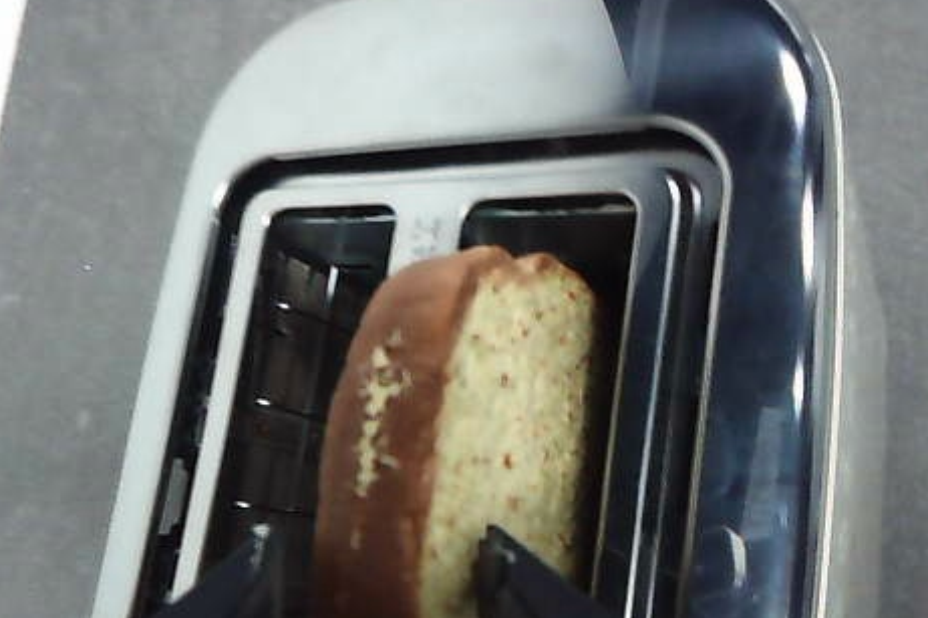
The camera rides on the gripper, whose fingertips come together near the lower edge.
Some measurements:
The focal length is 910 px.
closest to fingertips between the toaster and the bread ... bread
